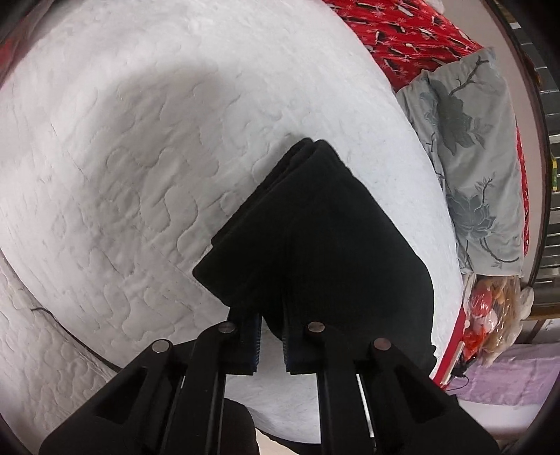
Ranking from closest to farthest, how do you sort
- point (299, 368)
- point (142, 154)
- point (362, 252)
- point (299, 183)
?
point (299, 368), point (142, 154), point (299, 183), point (362, 252)

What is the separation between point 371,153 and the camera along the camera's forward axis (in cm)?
19.9

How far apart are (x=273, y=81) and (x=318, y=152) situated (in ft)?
0.232

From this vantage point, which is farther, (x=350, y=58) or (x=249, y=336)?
(x=350, y=58)

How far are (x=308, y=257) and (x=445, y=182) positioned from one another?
1.576ft

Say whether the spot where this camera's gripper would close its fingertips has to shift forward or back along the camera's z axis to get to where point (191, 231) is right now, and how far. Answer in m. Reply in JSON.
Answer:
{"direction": "back", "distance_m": 0.020}

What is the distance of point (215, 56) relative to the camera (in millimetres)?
112

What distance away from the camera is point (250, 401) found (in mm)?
132

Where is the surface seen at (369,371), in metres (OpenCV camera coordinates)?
(0.035, 0.050, 0.060)

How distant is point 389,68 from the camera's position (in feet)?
1.064

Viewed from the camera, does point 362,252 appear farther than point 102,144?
Yes

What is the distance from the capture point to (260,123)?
12.7cm

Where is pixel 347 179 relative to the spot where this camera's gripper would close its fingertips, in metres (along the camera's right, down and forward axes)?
(0.051, -0.070, 0.007)

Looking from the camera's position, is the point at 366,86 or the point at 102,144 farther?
the point at 366,86

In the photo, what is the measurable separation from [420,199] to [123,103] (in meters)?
0.364

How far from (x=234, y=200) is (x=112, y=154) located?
75 mm

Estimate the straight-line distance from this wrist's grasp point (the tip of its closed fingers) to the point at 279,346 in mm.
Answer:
49

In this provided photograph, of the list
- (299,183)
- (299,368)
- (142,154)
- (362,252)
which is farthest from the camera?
(362,252)

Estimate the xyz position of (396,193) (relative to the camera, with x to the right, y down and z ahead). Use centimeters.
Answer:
(14.6, -4.4, 22.2)

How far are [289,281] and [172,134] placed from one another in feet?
0.361

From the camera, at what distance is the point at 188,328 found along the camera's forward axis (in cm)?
11.2

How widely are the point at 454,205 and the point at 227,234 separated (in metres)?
0.560

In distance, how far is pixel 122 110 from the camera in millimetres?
84

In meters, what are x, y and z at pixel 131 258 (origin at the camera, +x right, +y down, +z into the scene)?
(-0.074, 0.015, 0.096)

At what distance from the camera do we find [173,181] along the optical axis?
0.103 metres

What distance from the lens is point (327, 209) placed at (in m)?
0.137

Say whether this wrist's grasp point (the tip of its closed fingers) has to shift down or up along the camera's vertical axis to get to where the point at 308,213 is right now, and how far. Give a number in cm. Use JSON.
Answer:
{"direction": "up", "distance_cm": 4.5}
